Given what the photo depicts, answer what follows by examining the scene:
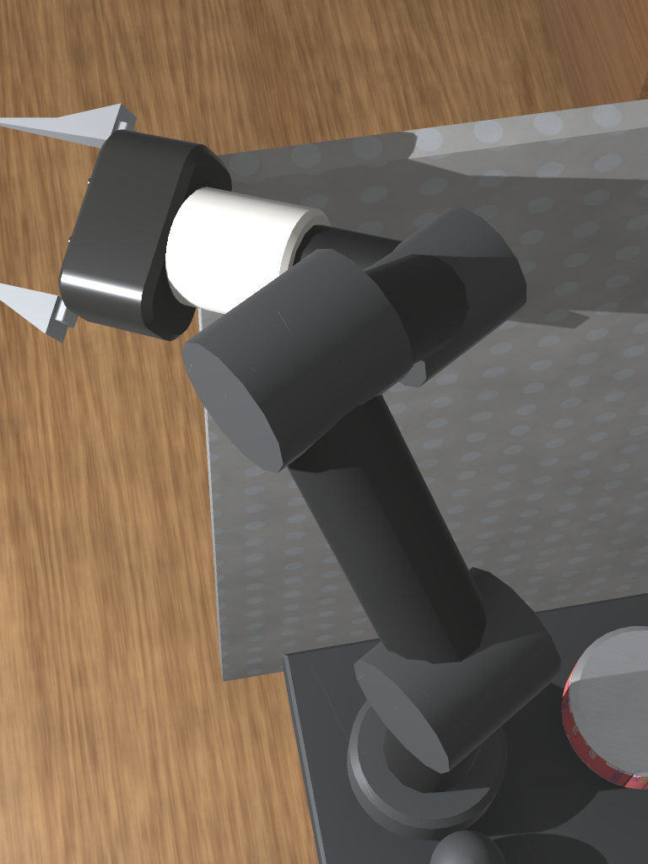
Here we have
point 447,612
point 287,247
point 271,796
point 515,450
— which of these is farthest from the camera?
point 271,796

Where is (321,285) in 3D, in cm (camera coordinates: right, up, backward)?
(-0.1, 5.8, -63.6)

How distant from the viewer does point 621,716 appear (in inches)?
33.99

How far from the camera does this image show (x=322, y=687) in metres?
0.901

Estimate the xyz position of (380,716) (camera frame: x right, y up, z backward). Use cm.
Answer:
(2.7, -13.4, -75.0)

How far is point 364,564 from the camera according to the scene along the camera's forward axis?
67.9 centimetres

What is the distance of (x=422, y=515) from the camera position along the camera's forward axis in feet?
2.223

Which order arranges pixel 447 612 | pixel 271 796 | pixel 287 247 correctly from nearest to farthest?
1. pixel 447 612
2. pixel 287 247
3. pixel 271 796

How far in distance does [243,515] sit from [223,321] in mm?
719

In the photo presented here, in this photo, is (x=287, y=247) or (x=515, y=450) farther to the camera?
(x=515, y=450)

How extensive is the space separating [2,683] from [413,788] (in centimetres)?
97.6

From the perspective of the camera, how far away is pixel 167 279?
851mm

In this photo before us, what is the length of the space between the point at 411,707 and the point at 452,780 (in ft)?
0.470

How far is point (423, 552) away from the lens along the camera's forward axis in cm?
67.9

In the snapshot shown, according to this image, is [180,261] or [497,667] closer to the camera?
[497,667]

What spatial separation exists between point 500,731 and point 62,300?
0.334 metres

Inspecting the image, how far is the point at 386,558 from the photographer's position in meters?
0.675

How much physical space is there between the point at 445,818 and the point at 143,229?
0.348 meters

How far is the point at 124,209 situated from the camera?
853 millimetres

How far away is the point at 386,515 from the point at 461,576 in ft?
0.179

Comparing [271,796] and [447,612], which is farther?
[271,796]

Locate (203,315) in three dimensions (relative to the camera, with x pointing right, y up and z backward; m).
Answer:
(-0.079, 0.076, -1.046)

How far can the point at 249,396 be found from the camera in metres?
0.618
